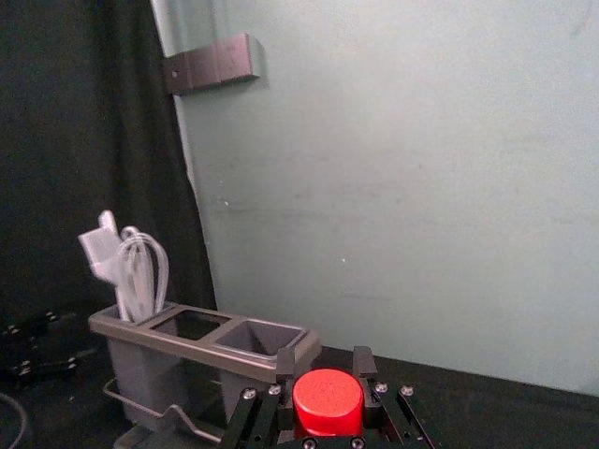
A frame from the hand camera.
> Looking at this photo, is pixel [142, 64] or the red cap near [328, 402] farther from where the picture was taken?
Comparing how far pixel [142, 64] and the red cap near [328, 402] are from the camera, the farther is pixel [142, 64].
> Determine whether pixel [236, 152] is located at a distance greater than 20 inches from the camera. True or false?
True
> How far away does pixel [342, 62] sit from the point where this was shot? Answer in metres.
From the lens, pixel [342, 62] is about 0.748 metres away.
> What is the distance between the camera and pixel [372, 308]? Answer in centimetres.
The range from the camera to pixel [372, 308] is 85.0 centimetres.
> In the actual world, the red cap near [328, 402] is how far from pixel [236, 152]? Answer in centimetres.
The distance of the red cap near [328, 402] from pixel [236, 152] is about 84.5 centimetres.
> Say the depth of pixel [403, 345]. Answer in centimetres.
The estimated depth of pixel [403, 345] from the camera is 83.7 centimetres.
